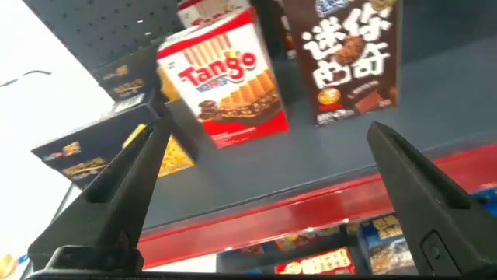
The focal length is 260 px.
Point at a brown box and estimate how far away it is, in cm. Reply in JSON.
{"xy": [345, 37], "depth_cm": 22.5}
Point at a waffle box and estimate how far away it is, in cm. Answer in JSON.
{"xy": [214, 62], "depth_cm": 24.6}
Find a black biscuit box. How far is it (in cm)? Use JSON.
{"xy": [78, 154], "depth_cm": 29.8}
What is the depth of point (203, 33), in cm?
23.6
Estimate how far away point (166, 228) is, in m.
0.282
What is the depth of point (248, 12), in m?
0.227
